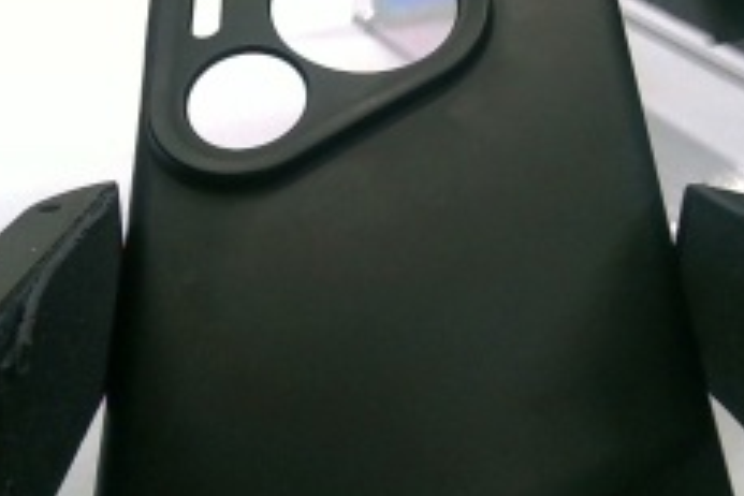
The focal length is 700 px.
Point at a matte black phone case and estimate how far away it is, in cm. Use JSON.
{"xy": [413, 426], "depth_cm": 8.5}
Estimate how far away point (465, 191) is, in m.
0.095
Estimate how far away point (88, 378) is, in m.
0.085
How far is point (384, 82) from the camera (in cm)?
10.1
